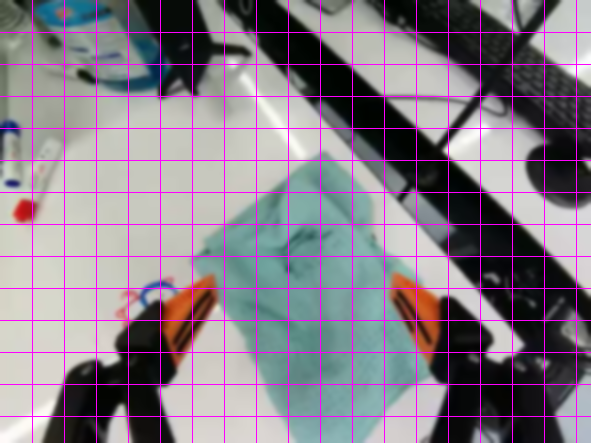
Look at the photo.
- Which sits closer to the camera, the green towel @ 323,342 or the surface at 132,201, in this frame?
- The green towel @ 323,342 is nearer the lens.
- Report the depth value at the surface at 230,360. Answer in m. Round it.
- I'd say 0.22 m.
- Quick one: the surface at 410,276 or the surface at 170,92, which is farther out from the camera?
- The surface at 170,92 is further away.
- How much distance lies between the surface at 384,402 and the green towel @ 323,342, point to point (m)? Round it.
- That's roughly 0.08 m.
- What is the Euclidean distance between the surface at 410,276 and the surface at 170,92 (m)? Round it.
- ~0.42 m
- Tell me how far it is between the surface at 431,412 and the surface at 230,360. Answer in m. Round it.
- About 0.20 m.
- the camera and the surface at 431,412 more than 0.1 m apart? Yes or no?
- yes
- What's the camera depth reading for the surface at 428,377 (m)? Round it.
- The surface at 428,377 sits about 0.21 m away.
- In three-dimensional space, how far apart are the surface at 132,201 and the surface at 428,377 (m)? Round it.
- Somewhere around 0.39 m.
